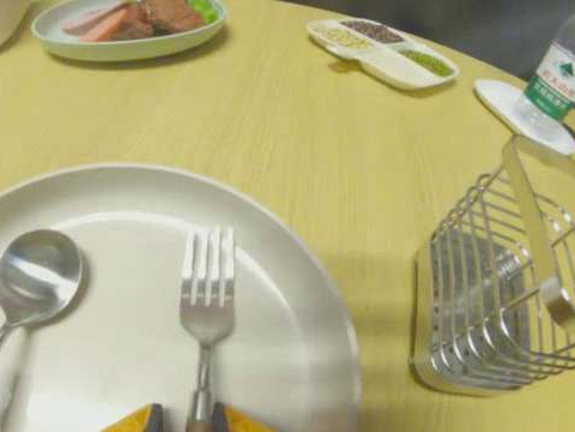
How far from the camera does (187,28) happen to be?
0.346 metres

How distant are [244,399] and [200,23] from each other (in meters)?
0.393

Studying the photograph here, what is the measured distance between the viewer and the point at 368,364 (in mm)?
180

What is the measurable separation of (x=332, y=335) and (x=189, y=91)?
0.810 feet

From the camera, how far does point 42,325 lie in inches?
5.78

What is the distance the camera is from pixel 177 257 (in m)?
0.185

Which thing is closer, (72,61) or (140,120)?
(140,120)

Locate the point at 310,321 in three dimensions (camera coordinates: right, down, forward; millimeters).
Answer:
(12, 53, 172)

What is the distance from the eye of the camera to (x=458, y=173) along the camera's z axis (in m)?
0.305

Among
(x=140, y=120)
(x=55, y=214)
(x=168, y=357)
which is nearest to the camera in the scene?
(x=168, y=357)

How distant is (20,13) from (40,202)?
1.362 feet

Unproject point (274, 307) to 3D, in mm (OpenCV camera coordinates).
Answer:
(-5, 49, 178)

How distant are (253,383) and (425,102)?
34.8 cm

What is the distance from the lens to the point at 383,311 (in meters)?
0.203

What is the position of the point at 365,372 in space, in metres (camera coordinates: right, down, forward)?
(0.042, 0.086, 0.177)

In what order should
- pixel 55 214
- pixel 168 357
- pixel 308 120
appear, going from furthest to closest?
pixel 308 120 > pixel 55 214 > pixel 168 357

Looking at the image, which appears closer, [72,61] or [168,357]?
[168,357]

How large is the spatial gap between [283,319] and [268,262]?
3.2 centimetres

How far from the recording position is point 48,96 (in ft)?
0.900

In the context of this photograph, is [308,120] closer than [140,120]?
No

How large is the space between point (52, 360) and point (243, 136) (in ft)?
0.680

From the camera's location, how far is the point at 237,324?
171mm

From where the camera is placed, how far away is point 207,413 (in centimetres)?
13.0
